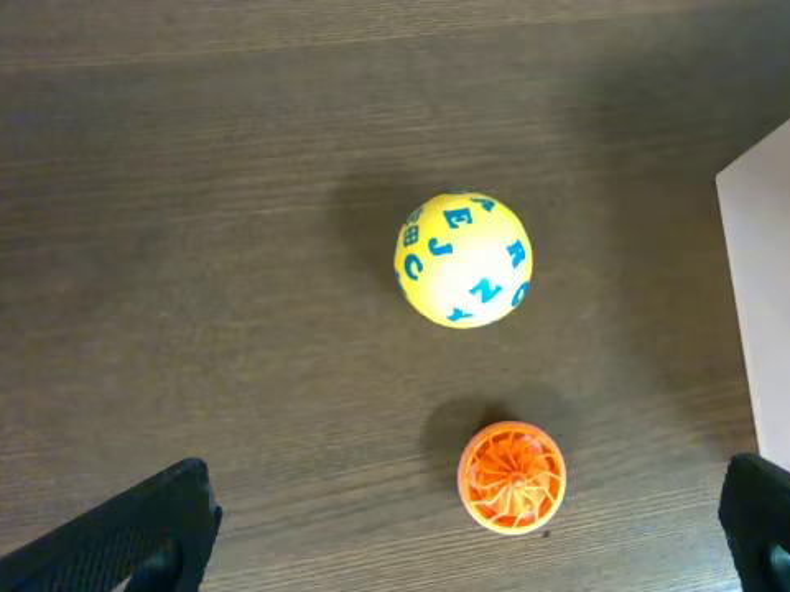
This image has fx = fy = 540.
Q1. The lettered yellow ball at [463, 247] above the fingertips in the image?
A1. yes

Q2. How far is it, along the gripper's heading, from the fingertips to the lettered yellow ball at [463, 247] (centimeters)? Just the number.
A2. 14.7

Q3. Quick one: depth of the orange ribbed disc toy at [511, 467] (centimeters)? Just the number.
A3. 25.1

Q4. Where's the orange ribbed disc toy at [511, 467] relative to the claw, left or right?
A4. right

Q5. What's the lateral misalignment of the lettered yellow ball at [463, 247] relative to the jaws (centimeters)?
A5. left: 0.5

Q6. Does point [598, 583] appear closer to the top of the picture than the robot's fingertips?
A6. no

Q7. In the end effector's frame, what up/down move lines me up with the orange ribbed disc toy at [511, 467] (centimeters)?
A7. down: 11.0

